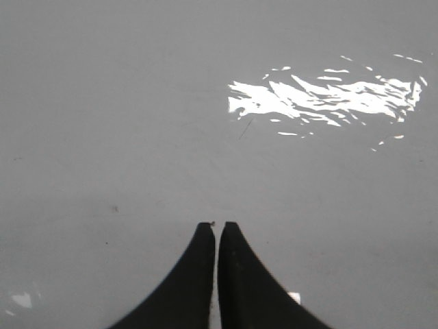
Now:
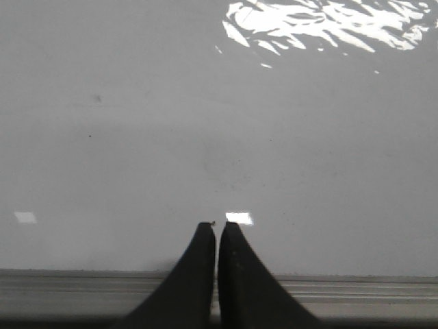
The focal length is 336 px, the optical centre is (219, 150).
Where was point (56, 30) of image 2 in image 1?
[78, 151]
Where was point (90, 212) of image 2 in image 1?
[100, 319]
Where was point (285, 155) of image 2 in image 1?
[279, 257]
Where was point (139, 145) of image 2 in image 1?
[146, 251]
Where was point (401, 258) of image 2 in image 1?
out of view
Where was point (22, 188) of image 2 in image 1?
[39, 295]
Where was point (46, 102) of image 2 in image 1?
[65, 214]
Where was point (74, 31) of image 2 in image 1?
[94, 151]
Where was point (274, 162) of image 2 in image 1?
[270, 264]
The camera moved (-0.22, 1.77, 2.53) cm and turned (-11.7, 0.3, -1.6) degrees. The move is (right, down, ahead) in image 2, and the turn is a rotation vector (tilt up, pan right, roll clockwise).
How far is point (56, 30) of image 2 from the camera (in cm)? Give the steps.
Same point in image 1: (78, 151)
Lens distortion: small
With the camera's turn undone = (78, 151) rotated by (11.7, -0.3, 1.6) degrees = (74, 77)
Disparity in y = 77 - 30 = 47 px
Pixels from centre = 77 - 150 = -73 px
Depth = (focal length * move down - pixels from centre * move ahead) / disparity = (336 * 1.77 - (-73) * 2.53) / 47 = (594.72 - (-184.69)) / 47 = 779.41 / 47 = 16.6 cm
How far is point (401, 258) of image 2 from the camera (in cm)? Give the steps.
Same point in image 1: out of view, so can't triangulate
Estimated depth ≈ 16.3 cm
